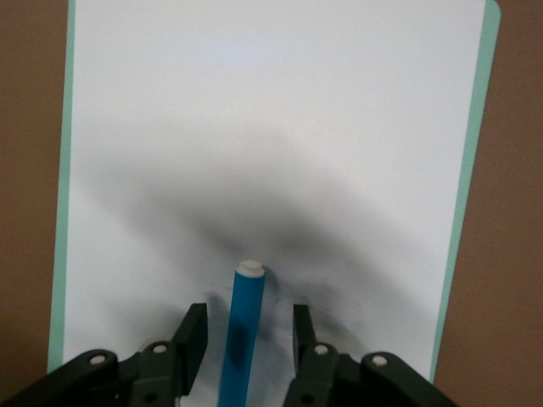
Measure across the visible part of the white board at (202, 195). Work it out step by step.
True span: about 22.3 cm
Opposite edges: (59, 187), (464, 210)
Apparent span = sqrt((464 - 59)^2 + (210 - 187)^2) = 406 px
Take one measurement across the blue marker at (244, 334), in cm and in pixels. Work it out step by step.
True span: about 1.5 cm
Opposite edges: (227, 332), (256, 336)
Apparent span = sqrt((256 - 227)^2 + (336 - 332)^2) = 29 px
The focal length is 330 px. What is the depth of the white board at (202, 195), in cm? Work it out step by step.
Depth = focal length * true span / apparent span = 330 * 22.3 / 406 = 18.1 cm
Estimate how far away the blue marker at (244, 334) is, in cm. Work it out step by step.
Depth = focal length * true span / apparent span = 330 * 1.5 / 29 = 17.1 cm
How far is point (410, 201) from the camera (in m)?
0.176
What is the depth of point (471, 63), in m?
0.169
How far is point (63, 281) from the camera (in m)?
0.186
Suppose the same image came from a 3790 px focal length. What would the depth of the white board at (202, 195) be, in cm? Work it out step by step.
Depth = focal length * true span / apparent span = 3790 * 22.3 / 406 = 208.2 cm
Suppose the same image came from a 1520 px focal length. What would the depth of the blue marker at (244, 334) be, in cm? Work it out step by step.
Depth = focal length * true span / apparent span = 1520 * 1.5 / 29 = 78.6 cm
